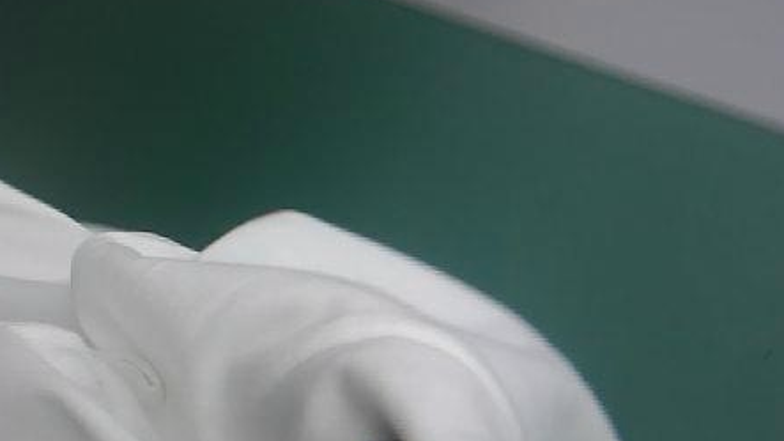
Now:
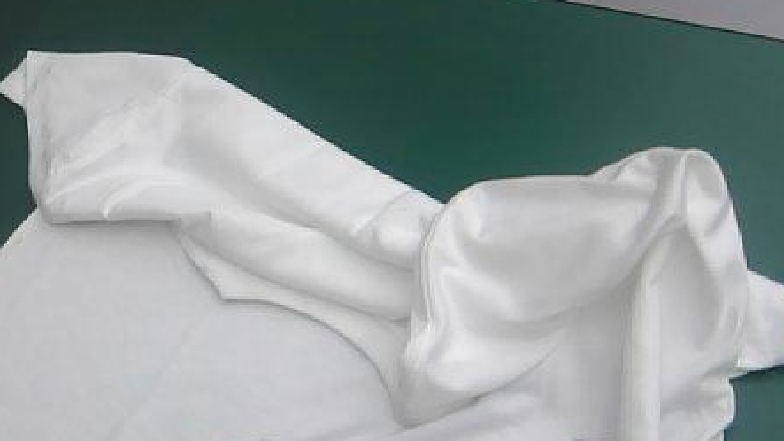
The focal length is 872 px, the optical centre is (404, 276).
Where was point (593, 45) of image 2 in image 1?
[364, 39]
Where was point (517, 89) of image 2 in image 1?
[272, 83]
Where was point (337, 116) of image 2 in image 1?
[35, 94]
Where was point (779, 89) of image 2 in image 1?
[564, 113]
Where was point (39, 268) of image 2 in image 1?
out of view
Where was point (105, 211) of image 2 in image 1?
out of view
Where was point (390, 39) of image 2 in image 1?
[115, 3]
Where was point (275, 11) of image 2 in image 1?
out of view
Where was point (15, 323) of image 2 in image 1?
out of view
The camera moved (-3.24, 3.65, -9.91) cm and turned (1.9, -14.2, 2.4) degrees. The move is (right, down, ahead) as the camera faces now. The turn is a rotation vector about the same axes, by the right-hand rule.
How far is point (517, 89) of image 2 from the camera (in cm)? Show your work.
In image 1: (272, 83)
Lens distortion: small
Without the rotation = (272, 83) rotated by (-1.9, 14.2, -2.4) degrees = (482, 116)
Disparity in x = 482 − 517 = -35 px
Pixels from centre = 482 − 404 = 78 px
Depth = (focal length × move right − pixels from centre × move ahead) ÷ disparity = (872 × (-3.24) − 78 × (-9.91)) ÷ (-35) = (-2825.28 − (-772.98)) ÷ (-35) = -2052.3 ÷ (-35) = 58.6 cm
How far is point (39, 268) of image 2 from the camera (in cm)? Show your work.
In image 1: out of view, so can't triangulate
Depth by eye ≈ 56.7 cm
